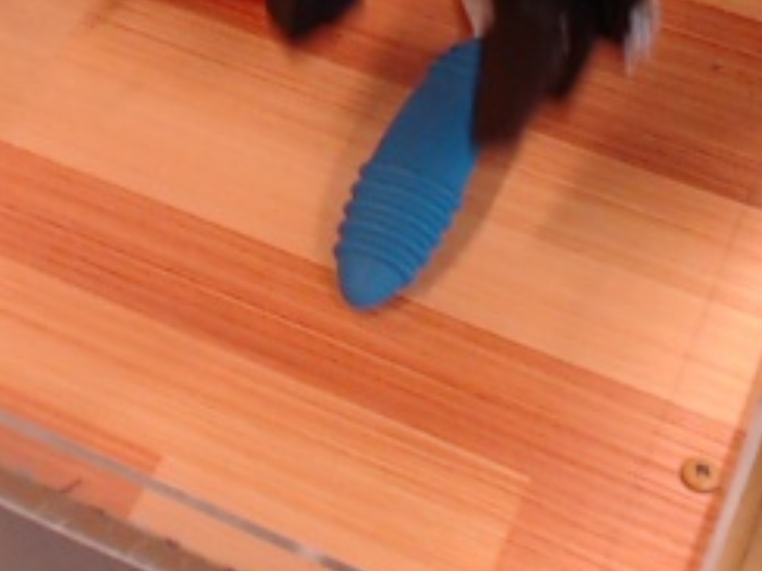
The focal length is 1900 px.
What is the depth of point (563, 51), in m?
0.389
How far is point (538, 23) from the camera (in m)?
0.382
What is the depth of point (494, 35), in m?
0.392
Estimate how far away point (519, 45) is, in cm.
38.8
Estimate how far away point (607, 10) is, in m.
0.381
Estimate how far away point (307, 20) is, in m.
0.442
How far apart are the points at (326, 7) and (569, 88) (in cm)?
6.1
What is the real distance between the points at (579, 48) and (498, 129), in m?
0.026
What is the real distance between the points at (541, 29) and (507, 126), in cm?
3.0
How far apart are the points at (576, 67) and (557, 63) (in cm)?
2.6
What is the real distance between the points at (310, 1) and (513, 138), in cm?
6.0
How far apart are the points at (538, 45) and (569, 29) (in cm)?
0.7
